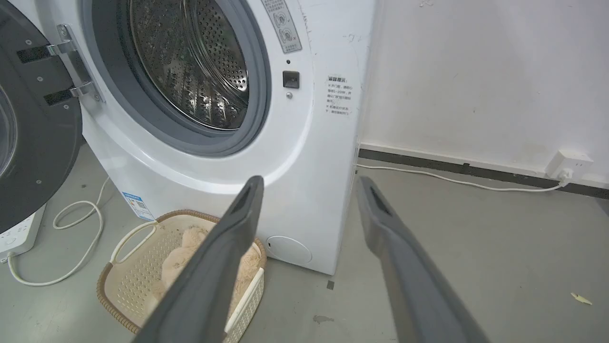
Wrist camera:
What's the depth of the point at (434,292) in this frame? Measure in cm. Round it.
About 6cm
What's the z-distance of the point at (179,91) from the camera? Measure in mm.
About 536mm
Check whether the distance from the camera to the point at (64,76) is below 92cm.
Yes
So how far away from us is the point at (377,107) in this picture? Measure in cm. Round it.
About 82cm
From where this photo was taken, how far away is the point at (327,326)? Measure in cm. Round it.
About 51cm
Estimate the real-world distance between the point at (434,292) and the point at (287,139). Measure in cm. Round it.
About 33cm
